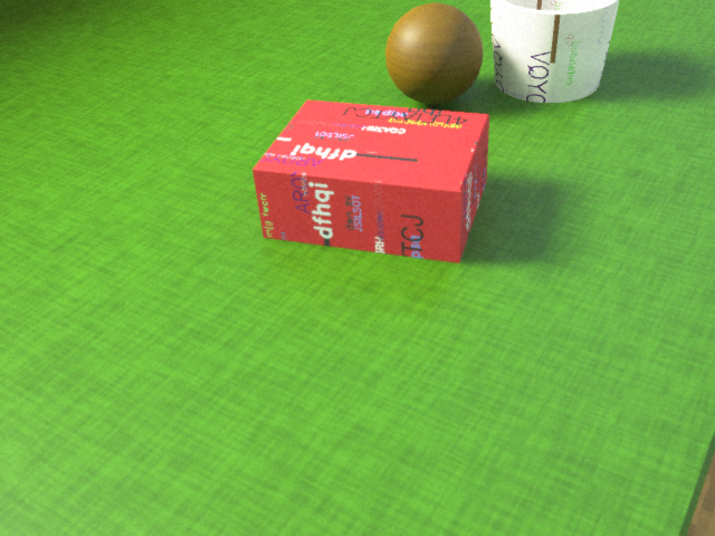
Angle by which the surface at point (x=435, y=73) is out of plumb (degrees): 1
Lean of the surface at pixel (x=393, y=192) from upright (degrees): 0
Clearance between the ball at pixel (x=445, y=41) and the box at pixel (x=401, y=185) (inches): 2.4
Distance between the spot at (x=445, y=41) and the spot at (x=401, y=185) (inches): 5.5
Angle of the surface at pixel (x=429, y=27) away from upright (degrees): 53
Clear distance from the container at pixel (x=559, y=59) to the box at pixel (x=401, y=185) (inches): 3.6
